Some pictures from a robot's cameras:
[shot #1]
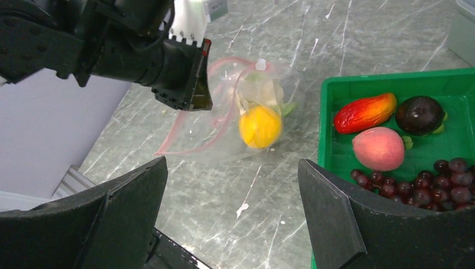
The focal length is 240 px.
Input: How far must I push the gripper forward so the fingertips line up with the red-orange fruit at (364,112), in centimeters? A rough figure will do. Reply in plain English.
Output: Close to 21 centimeters.
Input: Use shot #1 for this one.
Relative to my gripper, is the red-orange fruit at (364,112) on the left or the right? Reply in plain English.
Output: Looks like right.
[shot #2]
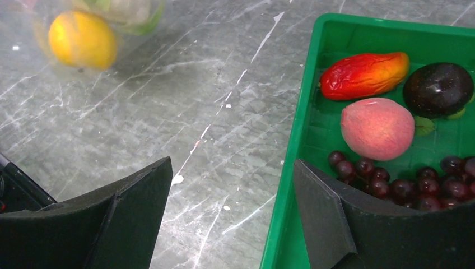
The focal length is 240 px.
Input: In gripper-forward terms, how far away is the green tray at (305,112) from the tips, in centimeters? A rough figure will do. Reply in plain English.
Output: Approximately 11 centimeters.
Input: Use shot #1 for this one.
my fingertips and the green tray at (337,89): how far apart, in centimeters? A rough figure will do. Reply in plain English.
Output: Looks like 38 centimeters.
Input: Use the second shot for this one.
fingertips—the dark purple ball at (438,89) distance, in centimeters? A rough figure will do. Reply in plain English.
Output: About 26 centimeters straight-line.
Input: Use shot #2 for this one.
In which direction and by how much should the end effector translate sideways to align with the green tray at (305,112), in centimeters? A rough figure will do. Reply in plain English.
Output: Around 8 centimeters right.
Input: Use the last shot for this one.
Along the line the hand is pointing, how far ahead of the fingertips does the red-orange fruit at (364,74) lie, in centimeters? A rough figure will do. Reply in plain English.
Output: 16 centimeters ahead.
